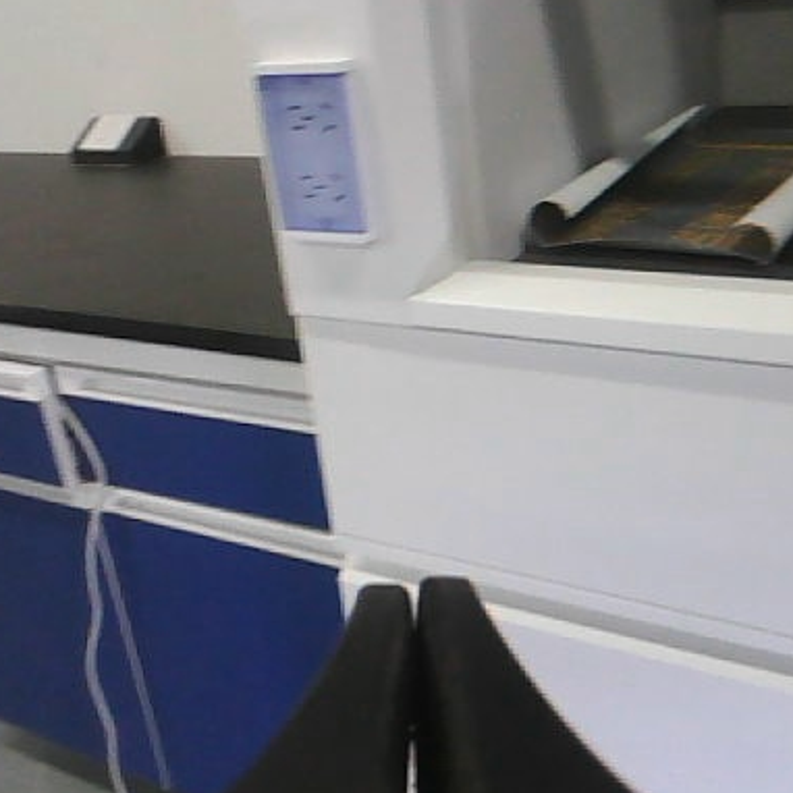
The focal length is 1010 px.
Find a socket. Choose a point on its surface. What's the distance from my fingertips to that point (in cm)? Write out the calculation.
Where the fingertips would meet: at (415, 646), depth: about 12.0 cm
Socket: at (304, 104), depth: about 62.5 cm
Ahead = object depth - fingertip depth = 62.5 - 12.0 = 50.5 cm
Right of the fingertips: about -6.8 cm
Down from the fingertips: about -20.8 cm
Total distance = sqrt(ahead^2 + right^2 + down^2) = sqrt(50.5^2 + (-6.8)^2 + (-20.8)^2) = 55.0 cm
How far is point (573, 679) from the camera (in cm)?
74.1
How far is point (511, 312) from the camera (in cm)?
63.0
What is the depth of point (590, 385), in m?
0.634
